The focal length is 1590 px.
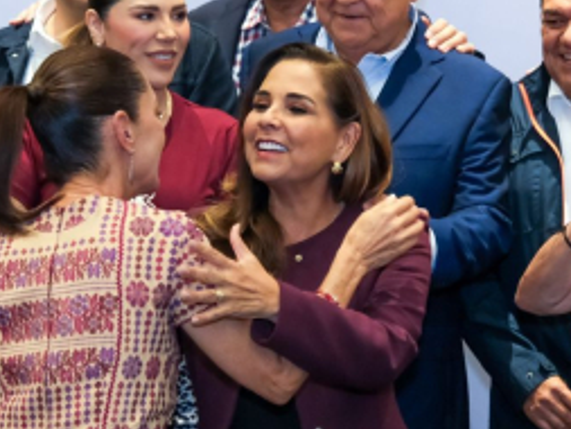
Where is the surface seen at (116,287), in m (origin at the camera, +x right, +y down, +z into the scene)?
(-0.27, 0.12, 2.56)

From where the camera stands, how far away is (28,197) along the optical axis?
3222mm

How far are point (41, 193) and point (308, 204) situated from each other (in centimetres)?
55

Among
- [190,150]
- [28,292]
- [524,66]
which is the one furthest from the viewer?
[524,66]

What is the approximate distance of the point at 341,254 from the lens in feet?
9.73

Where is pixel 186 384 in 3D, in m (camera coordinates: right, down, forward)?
(-0.19, 0.32, 3.01)

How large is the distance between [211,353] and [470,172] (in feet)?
4.12

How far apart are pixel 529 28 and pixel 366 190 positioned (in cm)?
201

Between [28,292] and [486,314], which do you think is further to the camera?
[486,314]

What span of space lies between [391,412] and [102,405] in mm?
646

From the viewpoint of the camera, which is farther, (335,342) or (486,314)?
(486,314)

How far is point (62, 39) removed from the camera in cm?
433

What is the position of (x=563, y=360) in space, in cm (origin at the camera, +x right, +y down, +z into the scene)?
(69, 36, 403)

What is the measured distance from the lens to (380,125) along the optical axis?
10.3 ft

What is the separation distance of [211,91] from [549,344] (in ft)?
3.47

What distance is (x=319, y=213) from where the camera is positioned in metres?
3.13

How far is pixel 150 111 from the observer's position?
273 centimetres

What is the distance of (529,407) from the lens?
3.91 m

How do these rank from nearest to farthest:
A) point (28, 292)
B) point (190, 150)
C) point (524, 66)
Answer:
point (28, 292), point (190, 150), point (524, 66)

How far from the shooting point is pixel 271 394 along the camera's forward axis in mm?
2770

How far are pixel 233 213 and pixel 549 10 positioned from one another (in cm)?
135

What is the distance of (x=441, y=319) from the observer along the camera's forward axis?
3.85 m
